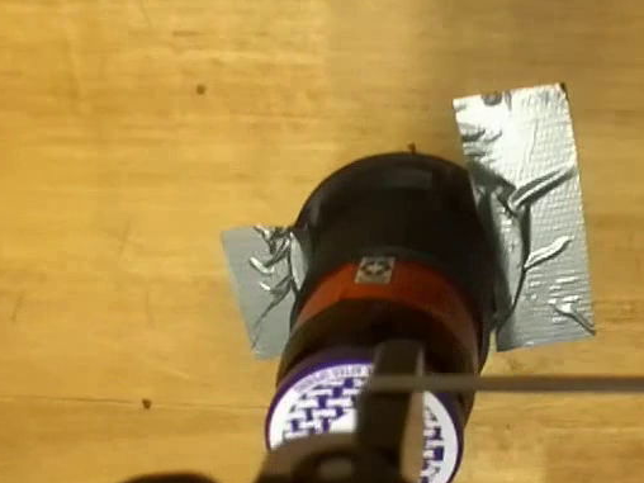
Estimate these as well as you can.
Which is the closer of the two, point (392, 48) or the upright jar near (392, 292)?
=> upright jar near (392, 292)
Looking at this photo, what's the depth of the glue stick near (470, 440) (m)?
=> can't see any glue stick
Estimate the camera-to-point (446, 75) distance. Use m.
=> 0.389
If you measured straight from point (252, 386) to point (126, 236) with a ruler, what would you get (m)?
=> 0.095
